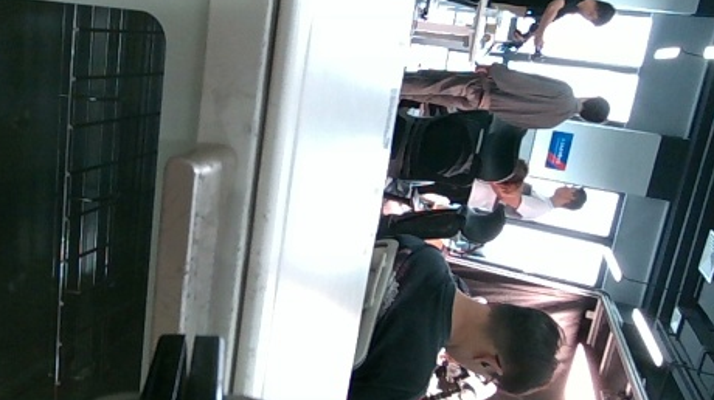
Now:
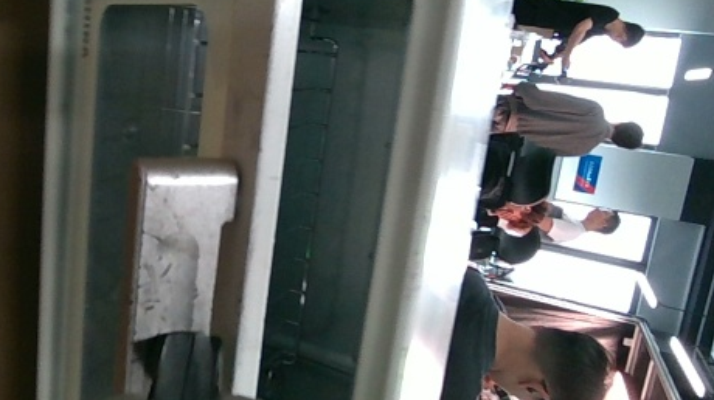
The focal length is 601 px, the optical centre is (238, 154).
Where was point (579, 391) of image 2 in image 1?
[531, 365]
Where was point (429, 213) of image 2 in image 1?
[271, 211]
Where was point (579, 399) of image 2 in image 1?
[531, 372]
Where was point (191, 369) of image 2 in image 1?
on the gripper
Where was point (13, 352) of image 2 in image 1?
out of view
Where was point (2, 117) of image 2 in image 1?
out of view
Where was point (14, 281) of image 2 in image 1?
out of view
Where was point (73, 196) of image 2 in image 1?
out of view
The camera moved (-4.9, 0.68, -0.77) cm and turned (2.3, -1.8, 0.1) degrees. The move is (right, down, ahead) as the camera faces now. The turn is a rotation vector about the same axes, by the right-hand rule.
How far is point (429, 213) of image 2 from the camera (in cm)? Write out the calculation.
Same point in image 1: (271, 211)
Lens distortion: small
Corrected for the turn = (271, 211) rotated by (-2.3, 1.8, -0.1) degrees = (290, 236)
Shift in x = 290 - 429 = -139 px
Pixels from centre = 290 - 238 = 52 px
Depth = (focal length × move right - pixels from centre × move ahead) / shift = (601 × (-4.9) - 52 × (-0.77)) / (-139) = (-2944.9 - (-40.04)) / (-139) = -2904.86 / (-139) = 20.9 cm
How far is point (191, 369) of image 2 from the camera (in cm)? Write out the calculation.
Same point in image 1: it moves with the camera, so can't triangulate
Depth ≈ 12.7 cm
